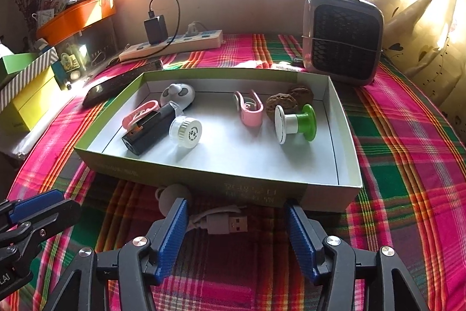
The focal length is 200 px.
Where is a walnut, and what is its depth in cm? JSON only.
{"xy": [286, 101], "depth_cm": 17.7}
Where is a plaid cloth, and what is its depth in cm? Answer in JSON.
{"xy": [235, 294], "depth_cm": 9.8}
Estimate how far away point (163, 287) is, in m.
0.101
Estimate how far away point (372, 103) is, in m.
0.214
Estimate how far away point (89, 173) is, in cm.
17.0
